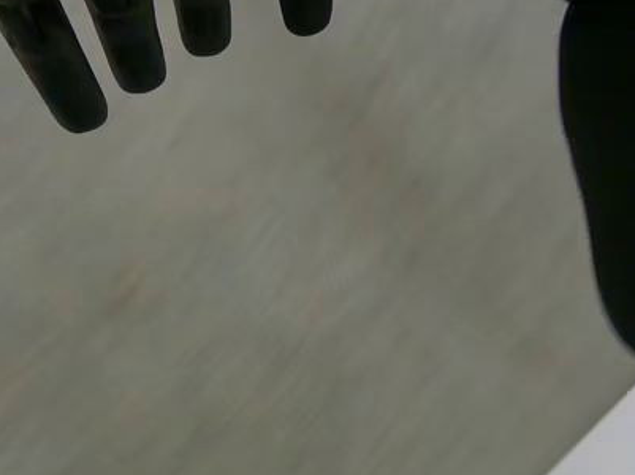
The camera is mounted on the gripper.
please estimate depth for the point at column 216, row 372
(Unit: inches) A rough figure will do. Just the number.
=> 22
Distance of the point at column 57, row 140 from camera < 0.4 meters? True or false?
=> false
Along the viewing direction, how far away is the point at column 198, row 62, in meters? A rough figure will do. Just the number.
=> 0.61
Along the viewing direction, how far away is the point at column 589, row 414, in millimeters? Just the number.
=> 644
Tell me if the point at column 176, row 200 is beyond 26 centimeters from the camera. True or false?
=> true
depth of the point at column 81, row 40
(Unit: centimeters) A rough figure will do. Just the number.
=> 59
